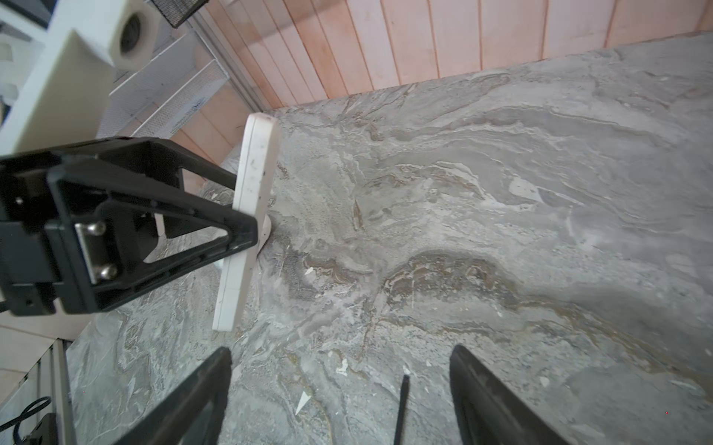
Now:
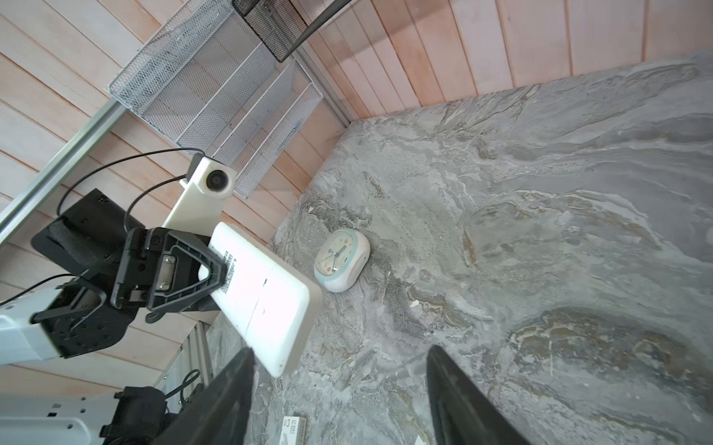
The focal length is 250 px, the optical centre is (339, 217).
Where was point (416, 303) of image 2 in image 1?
[310, 269]
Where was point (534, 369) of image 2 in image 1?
[400, 306]
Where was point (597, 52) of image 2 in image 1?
[453, 62]
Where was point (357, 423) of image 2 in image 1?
[245, 398]
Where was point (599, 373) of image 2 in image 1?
[443, 298]
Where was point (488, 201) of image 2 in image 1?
[375, 175]
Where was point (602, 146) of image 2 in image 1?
[454, 129]
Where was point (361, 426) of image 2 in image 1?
[249, 400]
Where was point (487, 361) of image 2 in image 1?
[366, 308]
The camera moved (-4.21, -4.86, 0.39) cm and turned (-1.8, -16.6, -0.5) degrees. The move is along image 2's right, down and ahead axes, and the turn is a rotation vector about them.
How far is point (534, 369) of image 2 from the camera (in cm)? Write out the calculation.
Same point in image 1: (400, 306)
Lens distortion: small, but non-square pixels can throw off triangulation
Depth by eye ≈ 21.6 cm
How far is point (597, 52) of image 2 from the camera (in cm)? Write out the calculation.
Same point in image 1: (453, 62)
Lens distortion: small, but non-square pixels can throw off triangulation
Depth by eye ≈ 33.8 cm
